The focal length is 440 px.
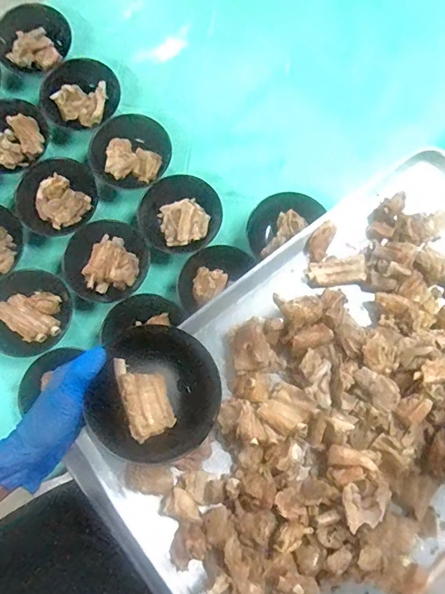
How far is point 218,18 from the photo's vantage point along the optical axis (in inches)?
34.92

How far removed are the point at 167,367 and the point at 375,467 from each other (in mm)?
282

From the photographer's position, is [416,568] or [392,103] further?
[392,103]

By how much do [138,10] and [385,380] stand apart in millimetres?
842

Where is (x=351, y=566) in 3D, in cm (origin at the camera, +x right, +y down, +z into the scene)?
(15.4, 32.1, 51.4)

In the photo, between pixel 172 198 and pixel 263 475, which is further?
pixel 172 198

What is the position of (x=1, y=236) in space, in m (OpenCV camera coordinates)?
(-0.372, -0.101, 0.743)

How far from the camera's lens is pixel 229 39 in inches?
34.84

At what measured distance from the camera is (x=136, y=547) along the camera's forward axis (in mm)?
556

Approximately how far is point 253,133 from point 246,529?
0.67 m

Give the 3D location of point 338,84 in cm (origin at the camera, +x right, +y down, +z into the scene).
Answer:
(21.7, -39.7, 83.3)

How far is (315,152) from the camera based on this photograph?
32.27 inches

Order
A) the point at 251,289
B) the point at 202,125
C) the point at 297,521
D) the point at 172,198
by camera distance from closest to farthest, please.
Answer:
the point at 297,521 → the point at 251,289 → the point at 172,198 → the point at 202,125

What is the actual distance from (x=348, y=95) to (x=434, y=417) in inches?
23.46

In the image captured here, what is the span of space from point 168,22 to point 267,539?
36.46 inches

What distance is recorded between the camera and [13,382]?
2.299 feet

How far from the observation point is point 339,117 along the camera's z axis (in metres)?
0.82

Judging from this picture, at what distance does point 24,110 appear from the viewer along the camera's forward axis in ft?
2.64

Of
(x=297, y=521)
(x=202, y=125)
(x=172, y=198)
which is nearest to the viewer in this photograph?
(x=297, y=521)

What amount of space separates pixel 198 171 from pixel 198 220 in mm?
112

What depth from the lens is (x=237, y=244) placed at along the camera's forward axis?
2.488 ft

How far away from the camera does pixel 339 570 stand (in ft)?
1.65

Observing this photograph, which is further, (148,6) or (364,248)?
(148,6)
